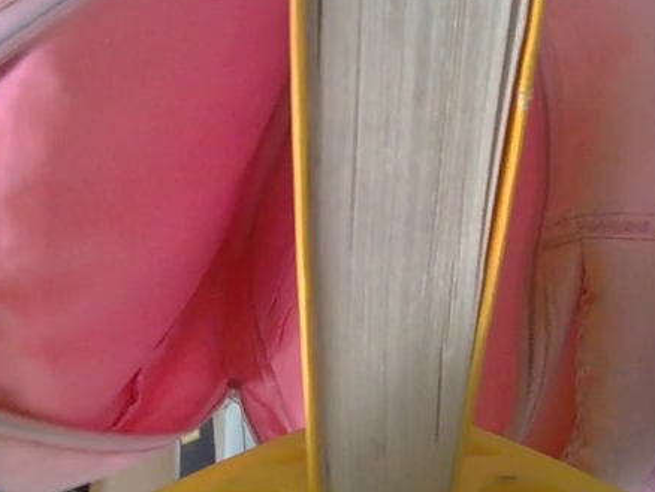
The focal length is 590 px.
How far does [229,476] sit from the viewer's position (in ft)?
0.244

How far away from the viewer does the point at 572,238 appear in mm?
166

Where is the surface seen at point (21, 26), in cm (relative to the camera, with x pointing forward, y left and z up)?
(15.8, 8.0, 5.8)

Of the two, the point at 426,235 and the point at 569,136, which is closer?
the point at 426,235

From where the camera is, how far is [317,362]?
5.9 cm

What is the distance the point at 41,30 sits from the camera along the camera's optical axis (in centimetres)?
16.2

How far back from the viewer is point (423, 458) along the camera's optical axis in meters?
0.063

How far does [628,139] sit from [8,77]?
17.6cm

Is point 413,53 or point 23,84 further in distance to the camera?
point 23,84

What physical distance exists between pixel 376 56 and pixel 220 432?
67.9 centimetres

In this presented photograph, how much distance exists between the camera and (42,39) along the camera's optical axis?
0.163 meters

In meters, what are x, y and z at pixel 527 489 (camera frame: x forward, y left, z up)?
(0.069, -0.024, -0.029)

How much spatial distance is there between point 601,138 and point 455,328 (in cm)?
13.5

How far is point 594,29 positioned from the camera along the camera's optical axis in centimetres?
17.4

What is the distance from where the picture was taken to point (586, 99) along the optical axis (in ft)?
0.565

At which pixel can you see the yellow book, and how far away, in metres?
(404, 169), 0.054 metres

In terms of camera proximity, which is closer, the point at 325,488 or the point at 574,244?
the point at 325,488

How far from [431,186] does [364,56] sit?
1.3 centimetres
